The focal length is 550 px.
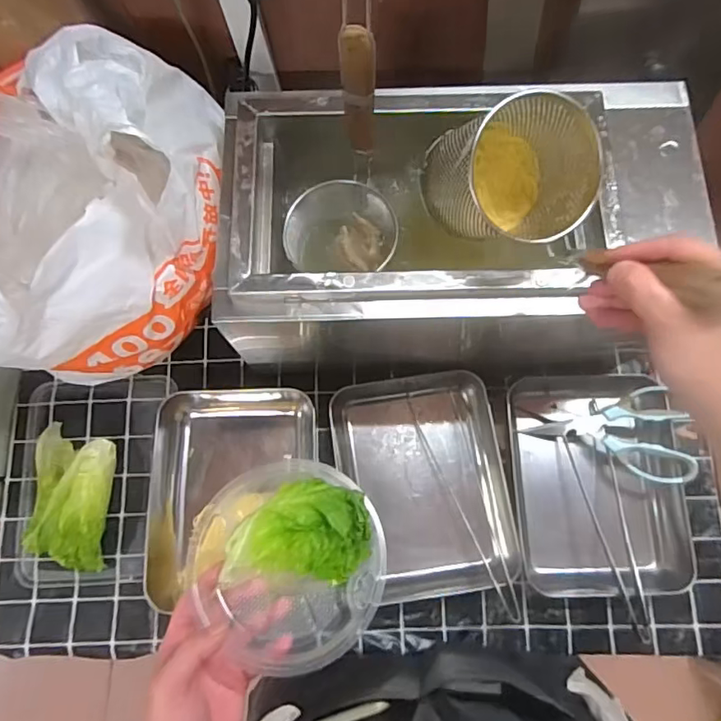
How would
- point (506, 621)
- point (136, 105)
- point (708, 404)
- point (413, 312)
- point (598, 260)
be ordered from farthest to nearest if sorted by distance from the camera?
point (506, 621) → point (413, 312) → point (136, 105) → point (598, 260) → point (708, 404)

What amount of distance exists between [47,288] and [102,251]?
0.057 meters

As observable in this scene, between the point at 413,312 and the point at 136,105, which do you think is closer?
the point at 136,105

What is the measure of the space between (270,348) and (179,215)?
10.40 inches

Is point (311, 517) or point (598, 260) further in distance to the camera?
point (311, 517)

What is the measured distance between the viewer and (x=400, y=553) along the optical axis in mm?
680

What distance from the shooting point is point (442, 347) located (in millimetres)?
733

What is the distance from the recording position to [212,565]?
460 mm

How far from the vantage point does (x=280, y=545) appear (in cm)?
46.8

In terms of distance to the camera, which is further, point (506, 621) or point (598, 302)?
point (506, 621)

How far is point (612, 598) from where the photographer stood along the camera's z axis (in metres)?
0.678

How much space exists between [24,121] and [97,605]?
560 millimetres

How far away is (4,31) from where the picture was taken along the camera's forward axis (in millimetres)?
516

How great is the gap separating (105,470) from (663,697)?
1365 mm

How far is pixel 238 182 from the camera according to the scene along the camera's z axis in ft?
1.713

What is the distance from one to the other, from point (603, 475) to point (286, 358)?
17.20 inches

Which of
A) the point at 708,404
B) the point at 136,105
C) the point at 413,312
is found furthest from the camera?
the point at 413,312

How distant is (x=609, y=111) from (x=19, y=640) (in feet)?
2.918

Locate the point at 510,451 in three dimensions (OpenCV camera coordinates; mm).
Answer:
(180, 108, 671)

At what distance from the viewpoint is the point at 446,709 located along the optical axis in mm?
437

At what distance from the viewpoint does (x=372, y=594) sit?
438 millimetres

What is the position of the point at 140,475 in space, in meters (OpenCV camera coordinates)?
(-0.286, 0.148, 0.722)

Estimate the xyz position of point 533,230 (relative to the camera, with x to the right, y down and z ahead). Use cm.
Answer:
(16.8, -12.8, 53.6)
